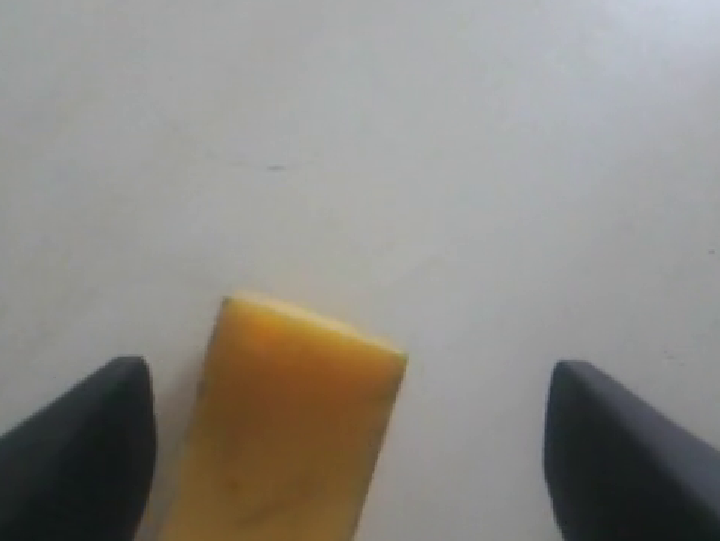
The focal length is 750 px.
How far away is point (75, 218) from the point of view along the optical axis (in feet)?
0.563

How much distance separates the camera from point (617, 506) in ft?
0.324

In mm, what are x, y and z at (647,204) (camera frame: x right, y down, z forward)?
(77, -18, 199)

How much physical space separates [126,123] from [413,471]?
106 millimetres

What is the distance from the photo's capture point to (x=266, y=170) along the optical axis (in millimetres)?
183

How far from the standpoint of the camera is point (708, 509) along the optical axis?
0.077 m

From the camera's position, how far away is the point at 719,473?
86 mm

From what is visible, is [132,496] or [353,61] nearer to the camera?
[132,496]

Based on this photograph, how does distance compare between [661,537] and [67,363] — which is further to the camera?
[67,363]

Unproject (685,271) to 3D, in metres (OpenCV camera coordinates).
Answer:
(0.084, 0.000, 0.194)

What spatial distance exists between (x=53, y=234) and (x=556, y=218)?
0.122 meters

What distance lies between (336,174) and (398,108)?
0.026 meters

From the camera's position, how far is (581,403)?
0.110 meters

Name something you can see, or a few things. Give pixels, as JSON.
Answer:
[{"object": "yellow sponge", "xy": [274, 480]}]

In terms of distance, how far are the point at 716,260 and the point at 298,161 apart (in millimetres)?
112

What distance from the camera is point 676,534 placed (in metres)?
0.083

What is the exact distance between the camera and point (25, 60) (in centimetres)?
18.2
